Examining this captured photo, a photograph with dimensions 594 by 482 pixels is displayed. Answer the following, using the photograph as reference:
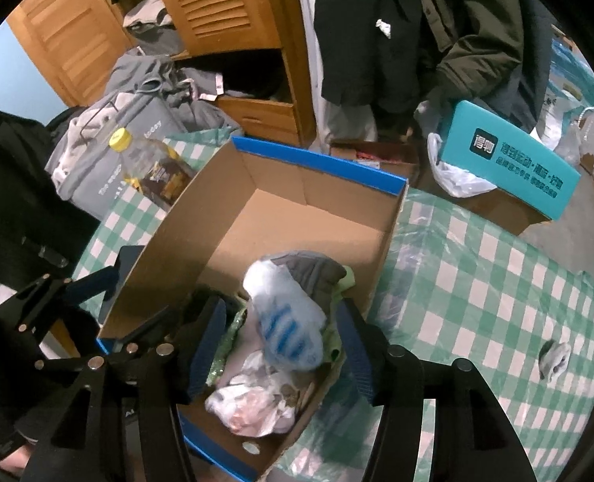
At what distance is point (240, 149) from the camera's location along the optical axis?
0.997 feet

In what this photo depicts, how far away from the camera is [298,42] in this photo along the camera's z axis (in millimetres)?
520

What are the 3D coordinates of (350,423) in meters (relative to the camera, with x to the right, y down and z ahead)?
(0.063, 0.201, 0.211)

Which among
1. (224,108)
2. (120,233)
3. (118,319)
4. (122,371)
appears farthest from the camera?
(224,108)

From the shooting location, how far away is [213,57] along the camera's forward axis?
74.5 cm

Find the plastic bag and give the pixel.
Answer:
(286,322)

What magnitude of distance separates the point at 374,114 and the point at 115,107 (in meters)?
0.740

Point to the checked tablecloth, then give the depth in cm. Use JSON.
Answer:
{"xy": [468, 282], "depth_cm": 26.2}

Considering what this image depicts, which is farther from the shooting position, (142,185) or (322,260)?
(142,185)

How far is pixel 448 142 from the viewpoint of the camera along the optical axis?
14.67 inches

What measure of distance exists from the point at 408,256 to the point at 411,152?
19.42 inches

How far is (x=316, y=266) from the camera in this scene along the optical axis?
0.775ft

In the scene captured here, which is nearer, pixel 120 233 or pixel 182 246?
pixel 182 246

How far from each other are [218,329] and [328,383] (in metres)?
0.096

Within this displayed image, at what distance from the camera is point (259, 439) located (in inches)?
7.91

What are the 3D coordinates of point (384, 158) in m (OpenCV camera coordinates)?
(0.263, -0.245, 0.666)

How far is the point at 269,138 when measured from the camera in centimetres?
87.9

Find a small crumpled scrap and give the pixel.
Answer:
[553,360]

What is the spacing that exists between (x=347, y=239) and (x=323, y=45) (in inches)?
16.11

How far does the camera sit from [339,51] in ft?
1.237
